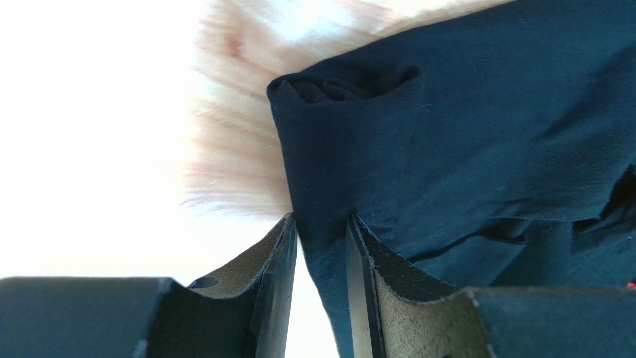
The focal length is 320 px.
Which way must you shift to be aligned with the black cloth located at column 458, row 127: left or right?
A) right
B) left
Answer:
A) right
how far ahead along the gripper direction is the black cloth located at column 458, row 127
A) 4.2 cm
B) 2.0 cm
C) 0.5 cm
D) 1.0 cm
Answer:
A) 4.2 cm
